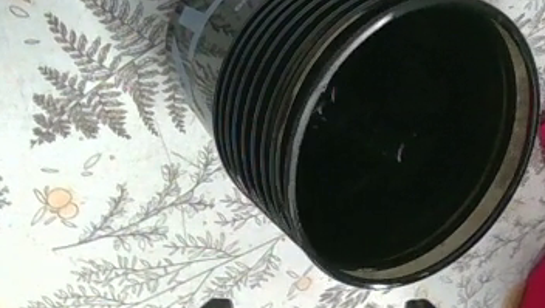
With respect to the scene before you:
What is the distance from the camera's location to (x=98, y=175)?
1.003 ft

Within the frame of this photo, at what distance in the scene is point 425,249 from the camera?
0.22 metres

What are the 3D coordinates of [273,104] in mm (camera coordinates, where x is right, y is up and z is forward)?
(1, 13, 180)

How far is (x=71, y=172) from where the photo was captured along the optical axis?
0.983 feet

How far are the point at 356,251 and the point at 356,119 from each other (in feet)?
0.17

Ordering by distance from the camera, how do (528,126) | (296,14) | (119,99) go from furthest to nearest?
(119,99) → (528,126) → (296,14)

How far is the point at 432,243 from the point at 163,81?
0.15 m

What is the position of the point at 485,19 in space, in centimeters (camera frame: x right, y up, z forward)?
(6.1, 3.8, 19.1)

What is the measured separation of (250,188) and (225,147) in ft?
0.06

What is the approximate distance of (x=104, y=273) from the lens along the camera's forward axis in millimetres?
325

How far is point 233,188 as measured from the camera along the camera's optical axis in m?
0.34

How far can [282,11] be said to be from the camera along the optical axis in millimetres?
196

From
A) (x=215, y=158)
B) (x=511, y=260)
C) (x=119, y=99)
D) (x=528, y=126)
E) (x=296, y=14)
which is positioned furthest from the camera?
(x=511, y=260)

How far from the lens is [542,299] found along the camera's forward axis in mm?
480

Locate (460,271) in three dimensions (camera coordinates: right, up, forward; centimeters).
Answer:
(13.0, -8.1, 44.7)

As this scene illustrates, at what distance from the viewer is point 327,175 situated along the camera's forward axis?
0.23 m

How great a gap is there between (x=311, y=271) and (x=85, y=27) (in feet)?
0.61

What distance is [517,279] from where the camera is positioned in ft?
1.58

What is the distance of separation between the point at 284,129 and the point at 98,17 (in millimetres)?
137

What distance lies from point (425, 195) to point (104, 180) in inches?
5.93

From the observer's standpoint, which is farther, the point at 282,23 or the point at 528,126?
the point at 528,126

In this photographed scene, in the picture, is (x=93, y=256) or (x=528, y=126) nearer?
(x=528, y=126)

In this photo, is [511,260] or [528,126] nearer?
[528,126]
